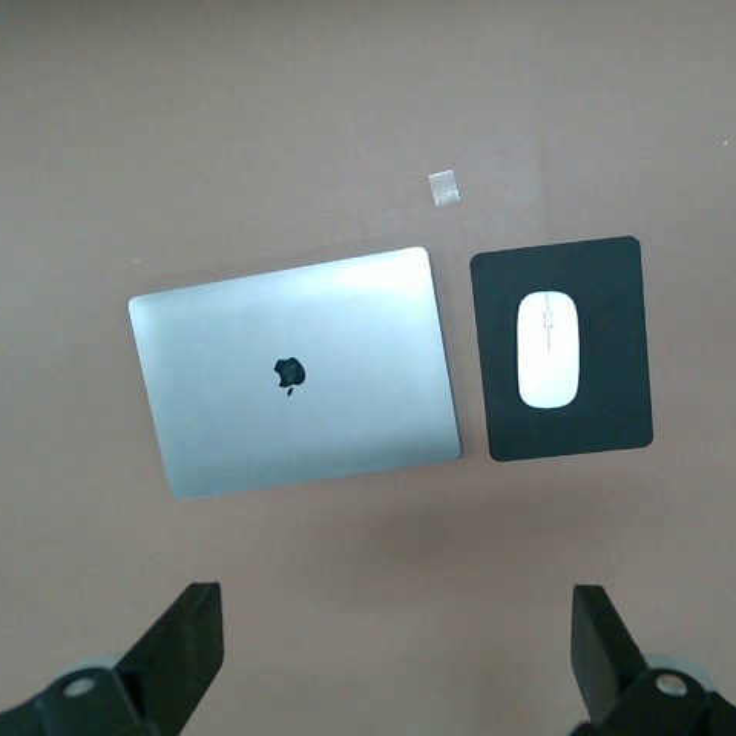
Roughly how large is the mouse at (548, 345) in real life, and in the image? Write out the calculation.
Physical size ≈ 11.4 cm
Endpoints: (548, 292), (548, 408)
Size in pixels = 408 - 292 = 116 px
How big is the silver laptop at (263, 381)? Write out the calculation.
Physical size ≈ 30.1 cm
Endpoints: (149, 401), (444, 351)
Size in pixels = sqrt((444 - 149)^2 + (401 - 351)^2) = 299 px
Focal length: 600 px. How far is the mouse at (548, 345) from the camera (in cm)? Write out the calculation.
Distance = focal length * physical size / size in pixels = 600 * 11.4 / 116 = 59.0 cm
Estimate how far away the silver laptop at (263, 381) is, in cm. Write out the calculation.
Distance = focal length * physical size / size in pixels = 600 * 30.1 / 299 = 60.4 cm
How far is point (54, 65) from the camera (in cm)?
56.9
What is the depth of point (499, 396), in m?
0.589
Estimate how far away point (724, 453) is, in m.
0.587
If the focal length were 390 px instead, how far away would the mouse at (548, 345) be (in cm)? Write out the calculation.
Distance = focal length * physical size / size in pixels = 390 * 11.4 / 116 = 38.3 cm
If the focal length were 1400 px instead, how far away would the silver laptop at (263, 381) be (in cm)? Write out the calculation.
Distance = focal length * physical size / size in pixels = 1400 * 30.1 / 299 = 140.9 cm
